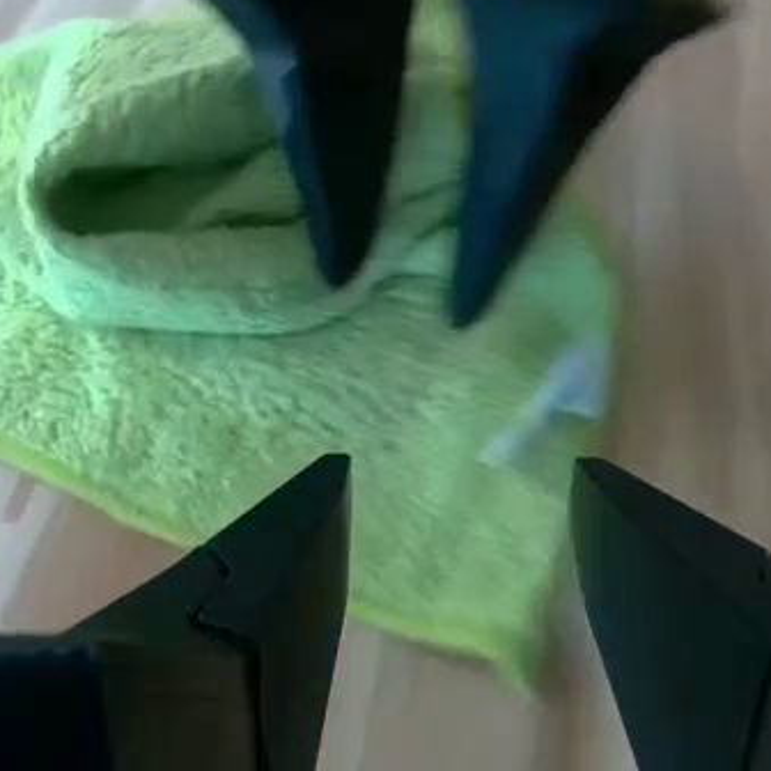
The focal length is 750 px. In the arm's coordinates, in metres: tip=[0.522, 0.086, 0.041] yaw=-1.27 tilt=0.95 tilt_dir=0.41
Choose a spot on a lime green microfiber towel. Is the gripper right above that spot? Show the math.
Lime green microfiber towel: at (5, 251)
Where the gripper would land: (493, 588)
Offset right in the image: about -0.124 m
Offset up in the image: about 0.091 m
Image right, in the arm's axes = (cos(yaw), sin(yaw)) = (cos(-1.27), sin(-1.27)) = (0.296, -0.955)
Image up, in the arm's axes = (-sin(yaw), cos(yaw)) = (0.955, 0.296)
Move = offset right * image right + offset up * image up = -0.124 * (0.296, -0.955) + 0.091 * (0.955, 0.296) = (0.050, 0.145) m
Target = tip + move = (0.522, 0.086) + (0.050, 0.145) = (0.572, 0.231) m
Length of the move = sqrt(0.050^2 + 0.145^2) = 0.153 m
Lined up (within 0.02 m)? 0.153 >= 0.02, so no
